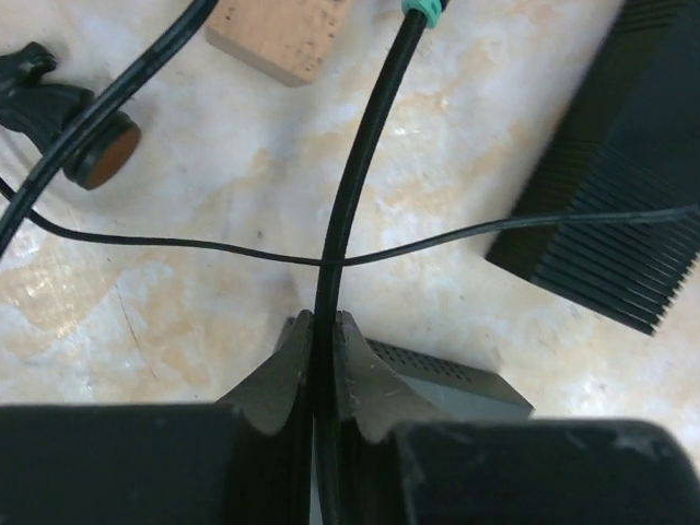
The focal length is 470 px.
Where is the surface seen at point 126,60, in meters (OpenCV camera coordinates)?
(-0.065, -0.059, 0.133)

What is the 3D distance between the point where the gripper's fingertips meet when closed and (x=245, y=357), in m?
0.042

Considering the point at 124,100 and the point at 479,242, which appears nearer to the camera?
the point at 124,100

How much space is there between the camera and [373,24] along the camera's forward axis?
0.149 meters

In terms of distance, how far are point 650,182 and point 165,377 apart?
18.2cm

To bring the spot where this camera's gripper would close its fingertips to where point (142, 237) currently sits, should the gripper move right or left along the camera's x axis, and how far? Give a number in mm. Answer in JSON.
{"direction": "left", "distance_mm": 59}

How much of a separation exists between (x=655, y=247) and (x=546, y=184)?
0.149ft

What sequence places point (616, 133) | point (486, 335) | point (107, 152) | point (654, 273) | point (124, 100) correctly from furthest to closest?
point (486, 335), point (654, 273), point (616, 133), point (107, 152), point (124, 100)

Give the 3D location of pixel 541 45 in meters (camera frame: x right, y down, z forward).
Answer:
(0.066, -0.075, 0.167)

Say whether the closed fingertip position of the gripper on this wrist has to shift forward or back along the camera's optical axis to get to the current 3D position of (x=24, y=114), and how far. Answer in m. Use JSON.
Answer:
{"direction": "back", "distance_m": 0.030}

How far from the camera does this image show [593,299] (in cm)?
17.3

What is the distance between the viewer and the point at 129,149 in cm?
13.1

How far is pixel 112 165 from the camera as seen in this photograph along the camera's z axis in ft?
0.419

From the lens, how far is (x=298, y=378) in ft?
0.297

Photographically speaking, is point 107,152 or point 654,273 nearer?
point 107,152

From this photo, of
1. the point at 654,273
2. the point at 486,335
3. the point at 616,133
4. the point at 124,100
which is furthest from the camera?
the point at 486,335

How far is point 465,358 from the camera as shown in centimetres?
20.0

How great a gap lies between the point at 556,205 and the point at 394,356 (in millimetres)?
78

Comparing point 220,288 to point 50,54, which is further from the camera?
point 220,288

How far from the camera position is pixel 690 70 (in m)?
0.155

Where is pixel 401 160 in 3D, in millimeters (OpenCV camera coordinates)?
(18, -36, 165)

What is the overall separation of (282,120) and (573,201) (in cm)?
9.9

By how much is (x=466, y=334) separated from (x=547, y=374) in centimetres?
4.9

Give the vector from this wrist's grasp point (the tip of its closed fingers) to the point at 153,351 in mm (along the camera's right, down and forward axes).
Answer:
(-62, 12, 14)

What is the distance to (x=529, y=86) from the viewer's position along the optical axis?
17.0cm

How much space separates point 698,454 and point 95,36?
1.103 feet

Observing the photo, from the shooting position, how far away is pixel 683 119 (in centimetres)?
16.0
